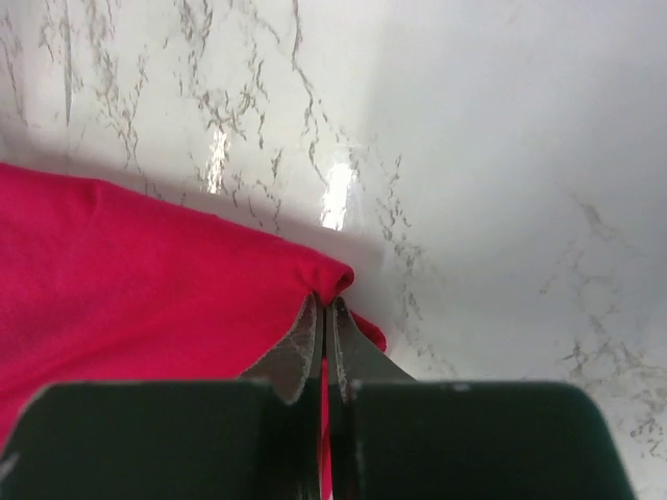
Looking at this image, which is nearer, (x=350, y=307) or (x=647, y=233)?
(x=647, y=233)

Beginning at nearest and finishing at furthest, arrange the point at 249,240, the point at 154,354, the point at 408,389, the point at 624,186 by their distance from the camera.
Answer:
the point at 408,389
the point at 624,186
the point at 249,240
the point at 154,354

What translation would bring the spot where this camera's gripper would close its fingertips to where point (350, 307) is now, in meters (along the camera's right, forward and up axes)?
(0.009, 0.006, -0.001)

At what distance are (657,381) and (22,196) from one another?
263 mm

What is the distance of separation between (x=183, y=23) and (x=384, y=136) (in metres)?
0.092

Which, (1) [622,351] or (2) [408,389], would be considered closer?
(2) [408,389]

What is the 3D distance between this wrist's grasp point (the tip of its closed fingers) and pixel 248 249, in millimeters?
36

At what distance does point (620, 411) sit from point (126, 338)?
7.45 inches

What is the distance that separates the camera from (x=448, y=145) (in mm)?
127

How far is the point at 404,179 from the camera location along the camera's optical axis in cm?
13.5

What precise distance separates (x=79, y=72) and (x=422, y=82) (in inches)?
6.19

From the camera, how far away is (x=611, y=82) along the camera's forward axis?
0.107 metres

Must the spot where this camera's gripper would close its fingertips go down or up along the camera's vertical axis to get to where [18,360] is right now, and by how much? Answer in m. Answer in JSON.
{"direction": "down", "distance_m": 0.035}

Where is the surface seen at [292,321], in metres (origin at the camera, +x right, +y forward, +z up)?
(-0.015, 0.156, -0.027)

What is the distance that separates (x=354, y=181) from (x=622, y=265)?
0.085 meters

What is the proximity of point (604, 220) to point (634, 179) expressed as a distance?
13 millimetres

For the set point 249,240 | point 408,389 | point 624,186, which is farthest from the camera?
point 249,240

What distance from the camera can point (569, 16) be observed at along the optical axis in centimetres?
10.8

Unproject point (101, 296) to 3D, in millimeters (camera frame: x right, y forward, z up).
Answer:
(-103, 180, -20)

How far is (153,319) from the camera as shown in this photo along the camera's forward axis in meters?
0.174

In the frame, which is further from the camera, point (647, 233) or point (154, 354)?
point (154, 354)

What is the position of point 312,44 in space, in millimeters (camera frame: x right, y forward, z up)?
(-7, 138, 70)

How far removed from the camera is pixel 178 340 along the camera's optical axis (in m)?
0.173

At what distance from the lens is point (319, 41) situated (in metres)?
0.136

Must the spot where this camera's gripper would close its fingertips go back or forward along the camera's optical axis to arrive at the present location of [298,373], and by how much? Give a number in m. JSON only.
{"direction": "back", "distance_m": 0.068}

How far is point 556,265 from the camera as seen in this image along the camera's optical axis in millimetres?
123

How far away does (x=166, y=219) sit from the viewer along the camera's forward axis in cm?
16.4
